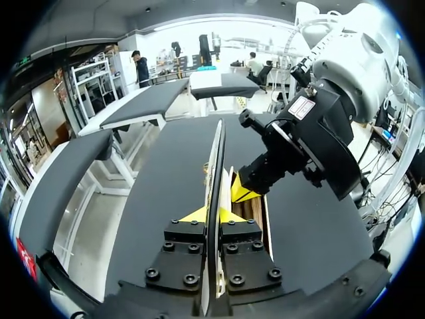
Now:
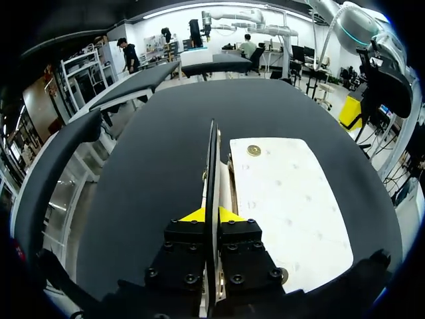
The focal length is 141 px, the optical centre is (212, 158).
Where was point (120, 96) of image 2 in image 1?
[131, 118]
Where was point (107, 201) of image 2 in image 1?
[133, 238]
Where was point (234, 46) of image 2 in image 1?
[242, 62]
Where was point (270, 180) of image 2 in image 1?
hidden
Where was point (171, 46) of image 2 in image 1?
[181, 61]
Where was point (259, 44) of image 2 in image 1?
[267, 62]
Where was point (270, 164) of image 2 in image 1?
hidden
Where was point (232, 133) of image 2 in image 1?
hidden
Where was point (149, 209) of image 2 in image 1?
hidden
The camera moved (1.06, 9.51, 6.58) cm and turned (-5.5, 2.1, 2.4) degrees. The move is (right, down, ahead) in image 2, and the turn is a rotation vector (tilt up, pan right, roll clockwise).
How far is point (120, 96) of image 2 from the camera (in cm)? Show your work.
Match in image 1: (131, 118)
Lens distortion: too large to triangulate
Estimated depth ≈ 87.4 cm
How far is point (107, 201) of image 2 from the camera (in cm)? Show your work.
Match in image 1: (133, 238)
Lens distortion: too large to triangulate
Estimated depth ≈ 21.7 cm
